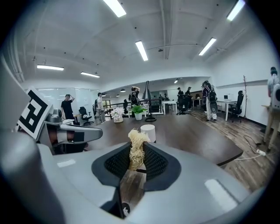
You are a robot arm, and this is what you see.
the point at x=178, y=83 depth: 14 ft
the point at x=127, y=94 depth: 17 ft
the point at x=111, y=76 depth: 14 ft
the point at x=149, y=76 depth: 12 ft
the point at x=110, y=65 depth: 12 ft
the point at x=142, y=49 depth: 6 ft
